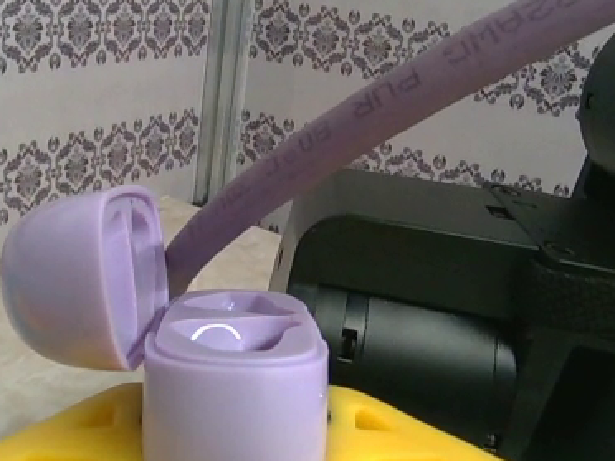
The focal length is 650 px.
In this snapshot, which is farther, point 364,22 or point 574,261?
point 364,22

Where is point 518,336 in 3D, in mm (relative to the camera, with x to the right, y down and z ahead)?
(46, 23, 150)

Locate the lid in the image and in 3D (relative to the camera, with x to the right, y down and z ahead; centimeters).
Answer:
[83,276], at (-2.6, 0.5, 7.3)

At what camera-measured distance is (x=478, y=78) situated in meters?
0.082

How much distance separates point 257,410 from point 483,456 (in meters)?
0.028

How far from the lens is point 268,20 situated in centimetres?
73.7

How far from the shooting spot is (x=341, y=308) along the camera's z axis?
0.149m

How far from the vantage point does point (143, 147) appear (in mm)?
697

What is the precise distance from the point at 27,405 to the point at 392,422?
37.2 centimetres

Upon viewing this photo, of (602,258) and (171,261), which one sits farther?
(602,258)

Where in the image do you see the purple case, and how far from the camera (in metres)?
(237, 417), 0.068 metres

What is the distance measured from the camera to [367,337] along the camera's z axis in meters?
0.148

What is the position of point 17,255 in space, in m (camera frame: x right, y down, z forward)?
(-0.035, 0.003, 0.075)

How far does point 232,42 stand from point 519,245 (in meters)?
0.654

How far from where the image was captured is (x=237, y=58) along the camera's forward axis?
0.754m

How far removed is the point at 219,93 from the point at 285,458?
2.398 ft

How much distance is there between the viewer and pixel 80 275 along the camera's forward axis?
0.240 ft

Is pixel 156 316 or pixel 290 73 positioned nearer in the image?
pixel 156 316

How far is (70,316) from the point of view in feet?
0.244
